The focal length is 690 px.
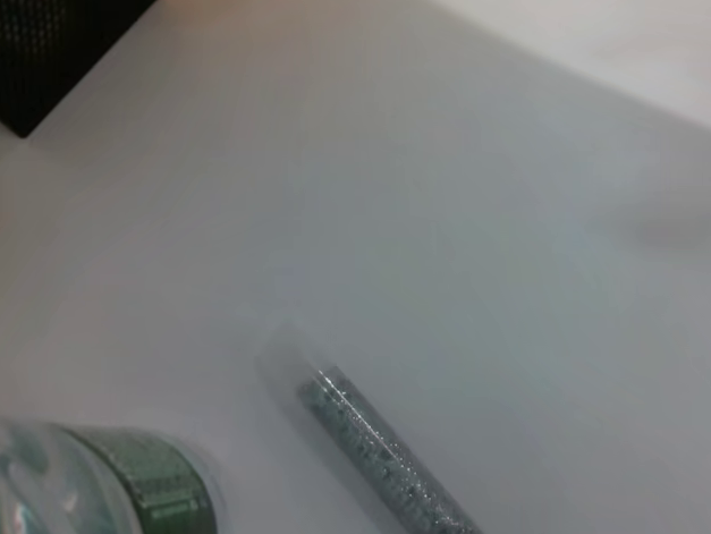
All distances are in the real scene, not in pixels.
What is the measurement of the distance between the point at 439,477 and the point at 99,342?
110 millimetres

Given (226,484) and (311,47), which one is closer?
(226,484)

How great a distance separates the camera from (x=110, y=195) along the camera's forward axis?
22.5 centimetres

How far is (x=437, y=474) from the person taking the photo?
19.8 cm

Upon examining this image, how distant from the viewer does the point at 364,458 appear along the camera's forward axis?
200mm

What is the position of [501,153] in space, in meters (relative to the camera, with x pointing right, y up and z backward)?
(0.047, 0.037, -0.224)

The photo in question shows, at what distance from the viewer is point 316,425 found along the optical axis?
20.3 centimetres

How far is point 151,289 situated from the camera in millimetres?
216

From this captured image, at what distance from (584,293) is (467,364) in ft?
0.137

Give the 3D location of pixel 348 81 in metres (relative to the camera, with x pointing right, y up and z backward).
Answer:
(-0.002, 0.063, -0.233)

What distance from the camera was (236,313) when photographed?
0.213m

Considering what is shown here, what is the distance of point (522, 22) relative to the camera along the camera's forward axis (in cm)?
23.7

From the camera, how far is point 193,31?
24.0cm

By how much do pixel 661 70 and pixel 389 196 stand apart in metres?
0.099

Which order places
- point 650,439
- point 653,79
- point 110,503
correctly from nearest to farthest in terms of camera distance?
point 110,503
point 650,439
point 653,79

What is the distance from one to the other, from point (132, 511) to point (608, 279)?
0.152 m

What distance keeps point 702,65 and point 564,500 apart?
147mm

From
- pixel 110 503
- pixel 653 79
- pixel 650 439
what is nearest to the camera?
pixel 110 503

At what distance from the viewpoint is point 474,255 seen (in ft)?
0.706

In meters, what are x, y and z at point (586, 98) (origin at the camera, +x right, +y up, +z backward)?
(0.075, 0.055, -0.228)

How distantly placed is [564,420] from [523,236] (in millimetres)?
56

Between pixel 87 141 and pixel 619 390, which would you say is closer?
pixel 619 390
